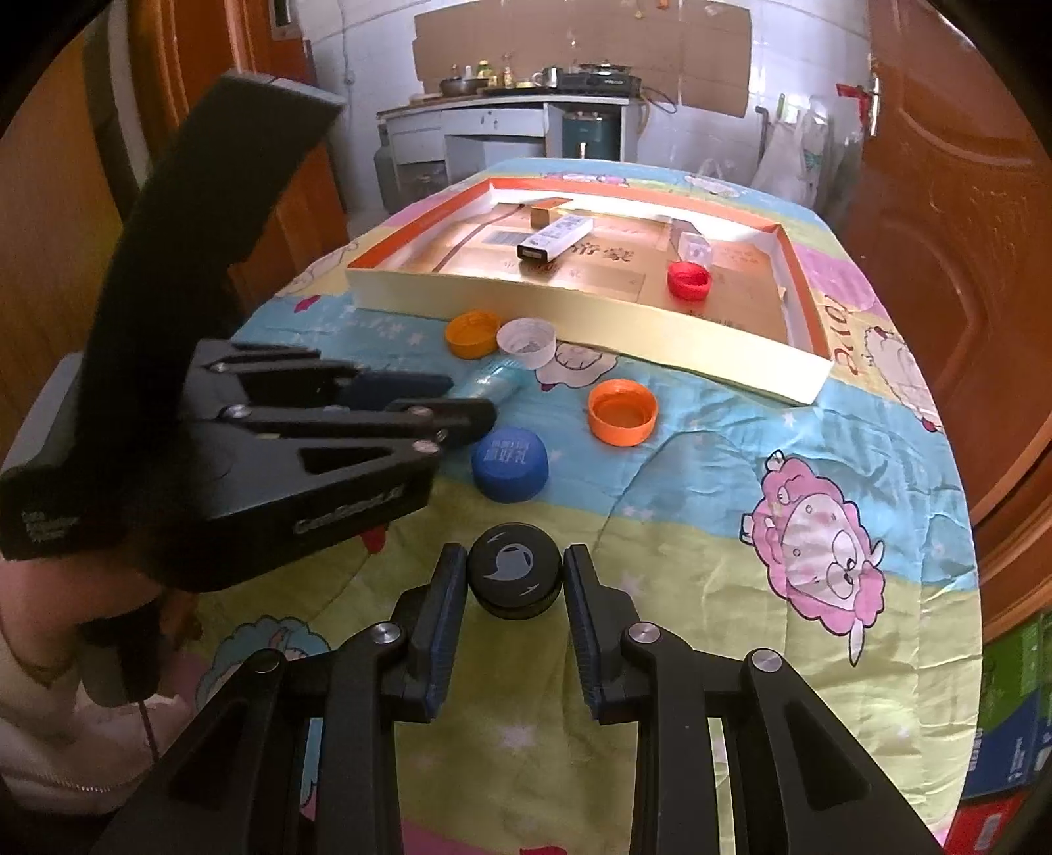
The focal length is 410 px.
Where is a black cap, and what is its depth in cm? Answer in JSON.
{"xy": [515, 579], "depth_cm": 11.5}
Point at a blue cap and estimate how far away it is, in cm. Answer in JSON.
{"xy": [510, 462], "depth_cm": 15.4}
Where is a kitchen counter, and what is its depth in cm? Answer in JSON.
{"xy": [526, 112], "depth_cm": 125.0}
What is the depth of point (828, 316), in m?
0.236
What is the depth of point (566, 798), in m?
0.089
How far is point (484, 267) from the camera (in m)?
0.274
